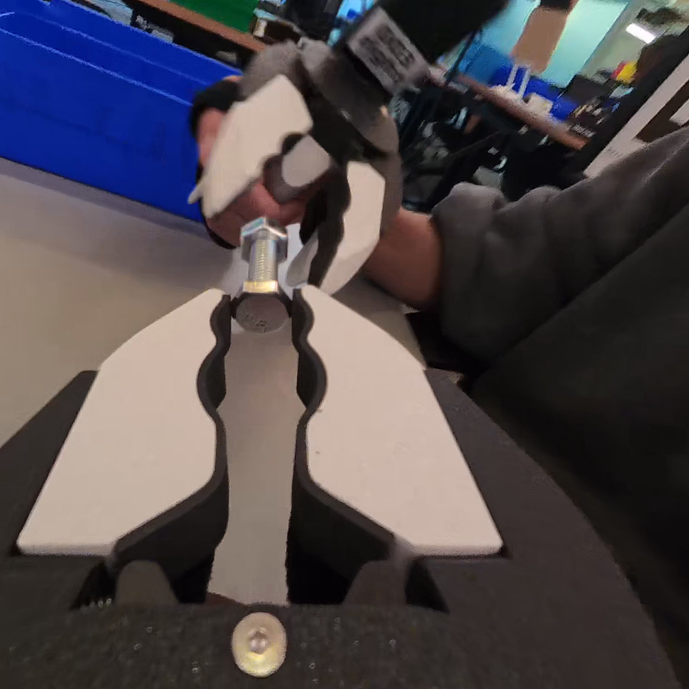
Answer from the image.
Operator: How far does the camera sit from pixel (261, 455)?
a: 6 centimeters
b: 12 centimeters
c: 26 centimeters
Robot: c
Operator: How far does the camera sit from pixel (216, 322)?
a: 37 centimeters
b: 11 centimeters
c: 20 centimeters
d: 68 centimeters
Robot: b
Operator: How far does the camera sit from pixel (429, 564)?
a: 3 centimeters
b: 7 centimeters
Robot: b
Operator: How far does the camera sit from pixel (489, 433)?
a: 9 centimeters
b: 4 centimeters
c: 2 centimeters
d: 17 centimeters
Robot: a
